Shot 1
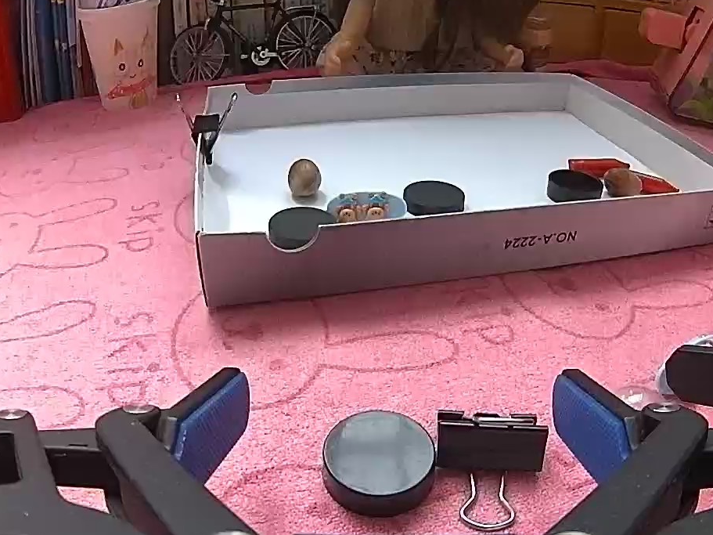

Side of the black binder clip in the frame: right.
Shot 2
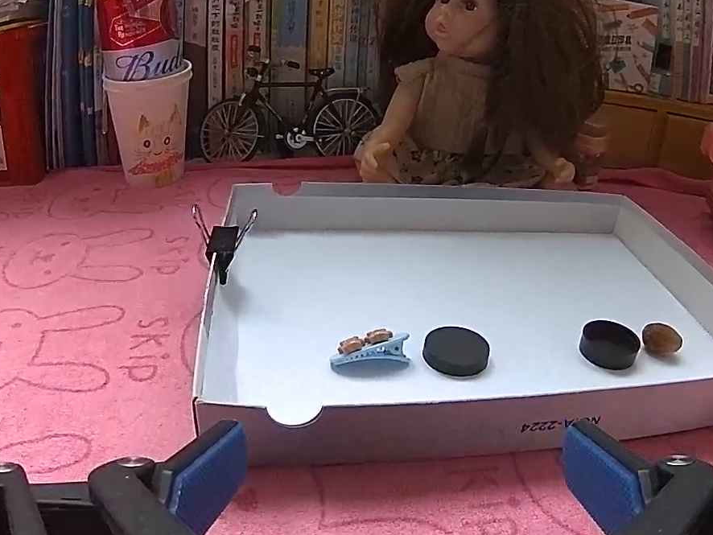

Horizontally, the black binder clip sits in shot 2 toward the left.
